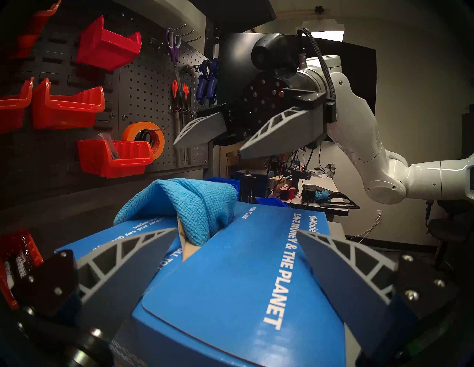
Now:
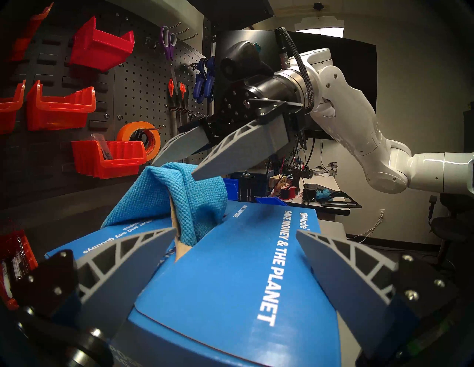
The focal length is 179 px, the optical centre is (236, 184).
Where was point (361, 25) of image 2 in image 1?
[360, 28]
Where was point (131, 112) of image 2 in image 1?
[135, 112]
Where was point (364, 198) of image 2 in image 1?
[362, 200]
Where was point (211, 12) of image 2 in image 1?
[214, 14]
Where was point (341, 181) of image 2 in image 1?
[339, 183]
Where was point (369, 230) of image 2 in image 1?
[366, 231]
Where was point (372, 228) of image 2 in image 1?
[369, 229]
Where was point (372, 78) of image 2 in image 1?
[371, 83]
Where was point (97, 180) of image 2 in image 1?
[102, 179]
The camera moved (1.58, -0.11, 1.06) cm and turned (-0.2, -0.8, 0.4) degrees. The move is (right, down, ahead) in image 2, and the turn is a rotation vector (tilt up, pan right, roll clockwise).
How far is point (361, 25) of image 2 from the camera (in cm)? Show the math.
Same point in image 1: (360, 28)
Lens distortion: too large to triangulate
Estimated depth ≈ 168.6 cm
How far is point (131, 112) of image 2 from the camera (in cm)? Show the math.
Same point in image 1: (135, 112)
Lens distortion: too large to triangulate
Estimated depth ≈ 49.4 cm
